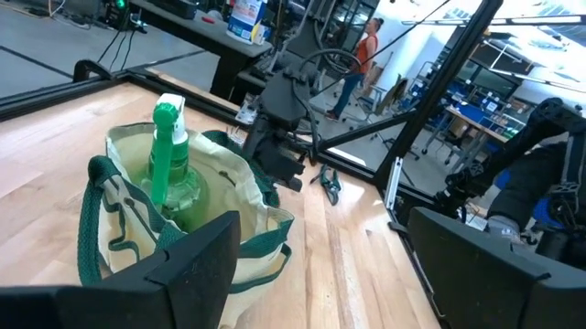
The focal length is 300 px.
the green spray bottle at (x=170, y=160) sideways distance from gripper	10.7 centimetres left.
